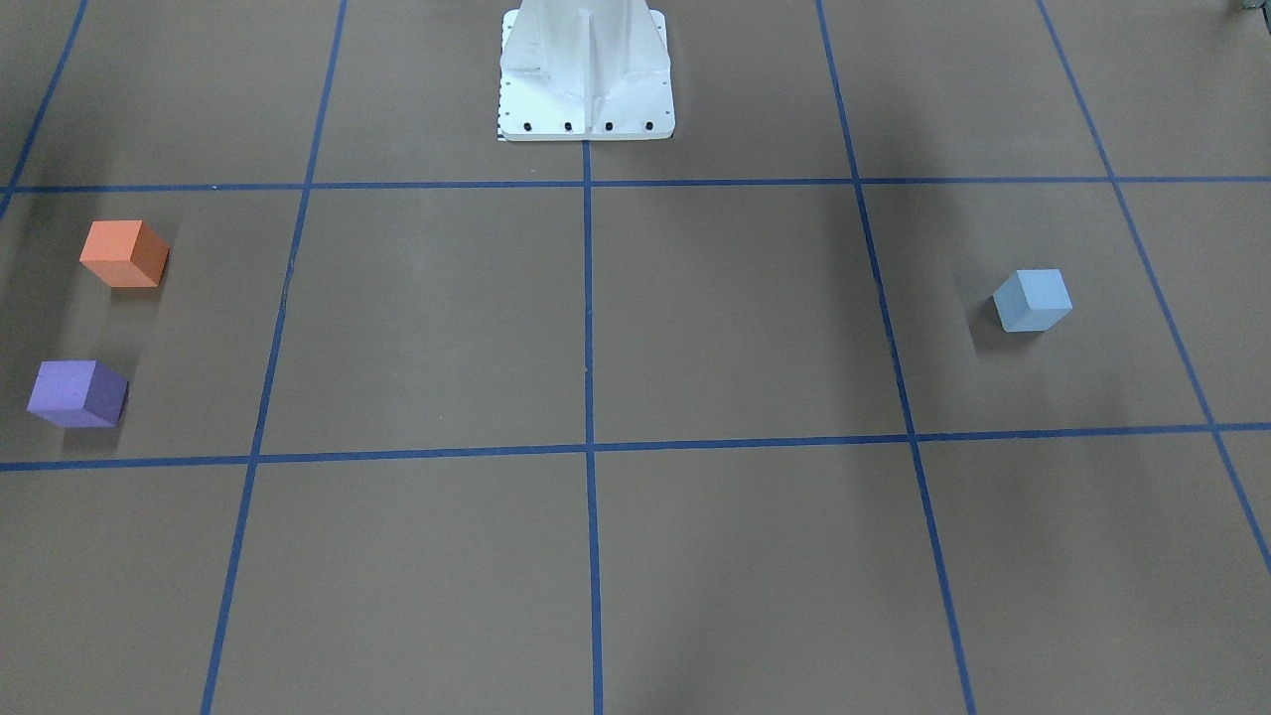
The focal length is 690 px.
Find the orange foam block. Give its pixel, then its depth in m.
(120, 253), 0.842 m
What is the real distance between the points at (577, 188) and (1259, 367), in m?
0.963
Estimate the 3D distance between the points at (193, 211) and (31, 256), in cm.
19.9
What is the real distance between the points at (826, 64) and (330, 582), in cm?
104.3
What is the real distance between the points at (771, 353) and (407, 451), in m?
0.471
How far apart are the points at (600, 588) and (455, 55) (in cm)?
84.4
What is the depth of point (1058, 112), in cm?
110.5
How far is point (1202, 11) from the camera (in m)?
1.210
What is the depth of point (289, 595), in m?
0.751
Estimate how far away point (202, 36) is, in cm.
107.4
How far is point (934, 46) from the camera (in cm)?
114.1
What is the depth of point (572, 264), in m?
0.933
